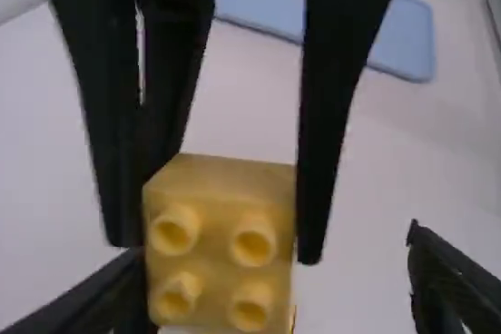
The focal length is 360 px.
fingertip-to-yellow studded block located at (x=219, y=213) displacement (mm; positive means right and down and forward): -14, -25, -15
